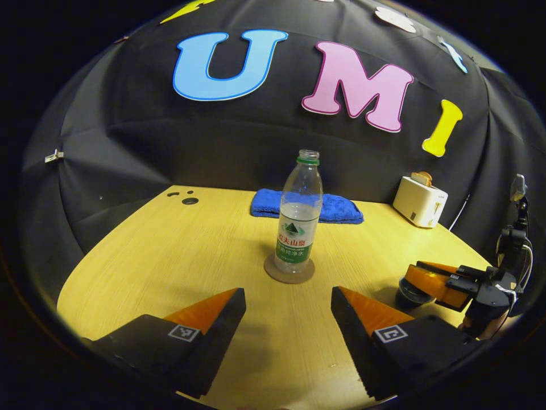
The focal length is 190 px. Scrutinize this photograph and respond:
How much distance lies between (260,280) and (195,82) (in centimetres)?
57.9

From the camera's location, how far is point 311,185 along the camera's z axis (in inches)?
9.49

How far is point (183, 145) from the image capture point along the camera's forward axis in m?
0.507

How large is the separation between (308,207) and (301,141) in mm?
353

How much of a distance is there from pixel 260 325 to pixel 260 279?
0.321ft

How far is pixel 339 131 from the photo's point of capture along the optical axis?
0.502 metres

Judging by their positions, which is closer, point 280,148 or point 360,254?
point 360,254

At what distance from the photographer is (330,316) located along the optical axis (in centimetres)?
21.8

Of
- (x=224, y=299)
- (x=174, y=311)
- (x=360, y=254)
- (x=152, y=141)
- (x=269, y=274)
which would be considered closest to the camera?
(x=224, y=299)

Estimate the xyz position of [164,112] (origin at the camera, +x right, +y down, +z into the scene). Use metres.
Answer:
(-0.345, -0.319, 0.420)

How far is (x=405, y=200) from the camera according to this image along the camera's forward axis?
0.611 metres

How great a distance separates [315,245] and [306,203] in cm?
19.4

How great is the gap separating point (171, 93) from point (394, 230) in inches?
33.48

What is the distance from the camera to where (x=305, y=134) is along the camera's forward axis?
1.673 ft

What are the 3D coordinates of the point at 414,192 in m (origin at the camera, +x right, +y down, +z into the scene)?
(0.539, -0.058, 0.555)

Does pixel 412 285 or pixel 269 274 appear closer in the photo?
pixel 412 285

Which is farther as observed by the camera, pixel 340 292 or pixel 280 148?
pixel 280 148

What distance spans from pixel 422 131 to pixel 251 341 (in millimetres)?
851

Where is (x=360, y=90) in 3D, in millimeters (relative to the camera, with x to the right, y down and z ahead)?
(246, -393, 402)

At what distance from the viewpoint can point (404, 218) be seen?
59.3cm

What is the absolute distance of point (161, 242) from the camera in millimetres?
338

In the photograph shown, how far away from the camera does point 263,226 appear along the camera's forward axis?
1.497 ft

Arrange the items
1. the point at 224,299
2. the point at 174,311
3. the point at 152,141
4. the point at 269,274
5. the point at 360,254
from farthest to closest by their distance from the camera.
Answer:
the point at 152,141, the point at 360,254, the point at 269,274, the point at 174,311, the point at 224,299
